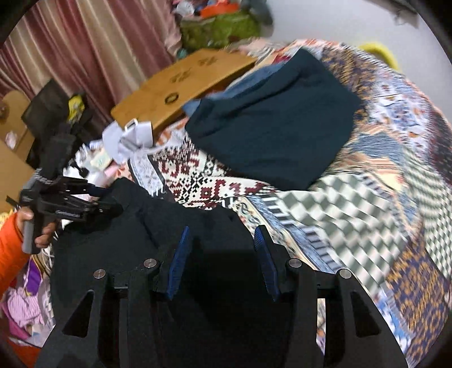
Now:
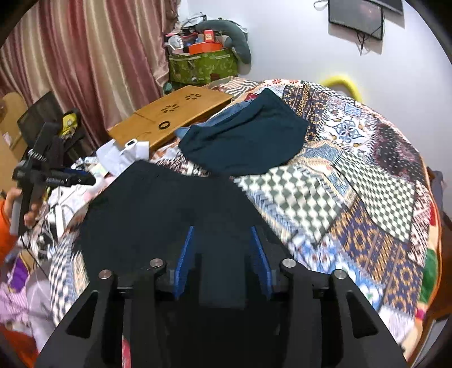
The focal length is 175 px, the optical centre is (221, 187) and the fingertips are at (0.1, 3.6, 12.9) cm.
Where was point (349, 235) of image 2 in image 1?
[403, 279]
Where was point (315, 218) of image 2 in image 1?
[375, 263]
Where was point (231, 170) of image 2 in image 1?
[260, 168]
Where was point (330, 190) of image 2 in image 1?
[399, 218]
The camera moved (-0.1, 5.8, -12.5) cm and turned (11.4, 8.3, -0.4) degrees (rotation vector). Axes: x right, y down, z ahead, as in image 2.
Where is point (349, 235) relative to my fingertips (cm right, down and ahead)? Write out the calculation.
Same point in image 1: (403, 279)
Lens distortion: too large to triangulate
Depth ≈ 23.3 cm
Right of the camera ≈ 22.0 cm
Down from the camera ≈ 8.2 cm
From the fingertips = (right, down, depth) − fingertips = (22.0, 8.2, 23.3) − (0.1, 3.6, 12.9) = (21.9, 4.6, 10.4) cm
Is that point where the fingertips would close? no
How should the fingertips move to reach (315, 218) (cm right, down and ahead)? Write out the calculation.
Same point in image 1: (375, 263)
Lens distortion: too large to triangulate
Depth ≈ 25.0 cm
Right of the camera ≈ 15.2 cm
Down from the camera ≈ 4.9 cm
From the fingertips = (right, down, depth) − fingertips = (15.2, 4.9, 25.0) − (0.1, 3.6, 12.9) = (15.1, 1.3, 12.1) cm
Is that point where the fingertips would close? no
